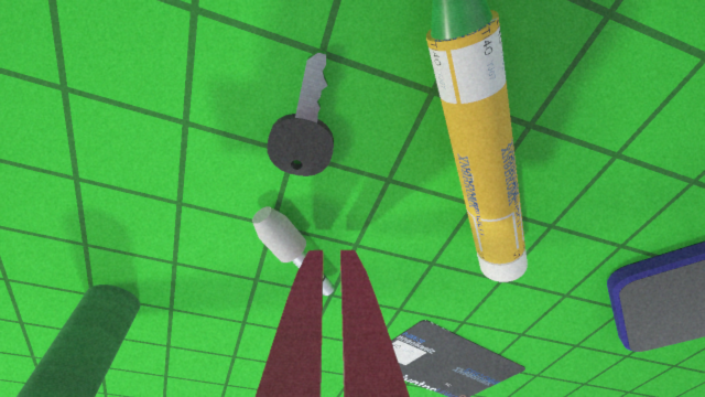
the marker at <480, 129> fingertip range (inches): 2.9
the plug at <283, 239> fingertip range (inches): 0.8
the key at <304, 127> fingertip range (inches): 2.1
